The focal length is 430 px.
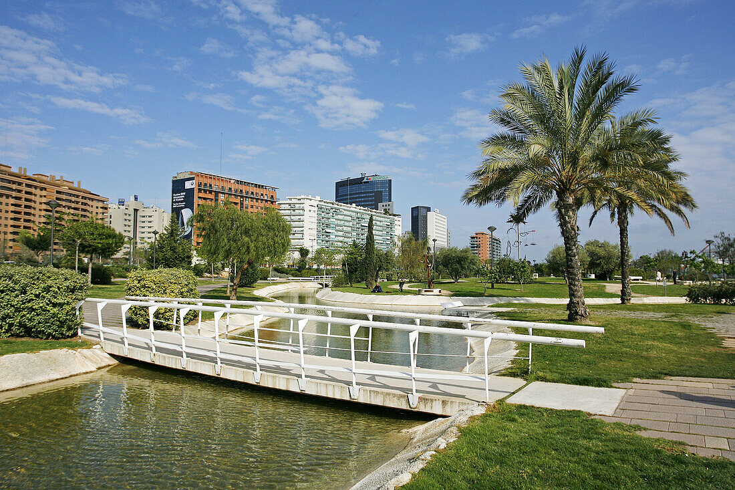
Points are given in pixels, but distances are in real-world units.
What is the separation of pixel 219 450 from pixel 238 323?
1536 centimetres

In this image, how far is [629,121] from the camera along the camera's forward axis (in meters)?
17.4

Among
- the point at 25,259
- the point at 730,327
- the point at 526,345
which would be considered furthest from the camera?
the point at 25,259

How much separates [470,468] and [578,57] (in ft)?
53.5

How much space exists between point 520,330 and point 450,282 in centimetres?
3786

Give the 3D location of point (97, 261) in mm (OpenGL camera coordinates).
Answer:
(-34314, -2036, -54281)

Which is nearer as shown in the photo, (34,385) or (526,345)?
(34,385)

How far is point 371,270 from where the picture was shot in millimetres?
47469

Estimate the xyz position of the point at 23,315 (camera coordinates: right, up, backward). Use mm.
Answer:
(-10246, -2087, -12719)

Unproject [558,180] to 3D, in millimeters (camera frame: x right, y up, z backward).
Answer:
(7306, 2457, -16375)

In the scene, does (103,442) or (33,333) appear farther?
(33,333)

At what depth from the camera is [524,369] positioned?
9.06 m

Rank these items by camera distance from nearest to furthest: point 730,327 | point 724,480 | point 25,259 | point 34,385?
point 724,480 < point 34,385 < point 730,327 < point 25,259

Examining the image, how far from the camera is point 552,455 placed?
4684mm

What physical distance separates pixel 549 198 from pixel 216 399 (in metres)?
16.1

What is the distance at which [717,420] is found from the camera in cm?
552

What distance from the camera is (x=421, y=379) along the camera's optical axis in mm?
8562

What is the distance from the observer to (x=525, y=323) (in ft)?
26.1

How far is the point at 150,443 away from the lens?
686 cm

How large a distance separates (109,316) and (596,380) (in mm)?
18684

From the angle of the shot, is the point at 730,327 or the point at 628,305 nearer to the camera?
the point at 730,327

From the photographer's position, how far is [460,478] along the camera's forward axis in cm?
432

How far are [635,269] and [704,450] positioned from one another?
8021 centimetres
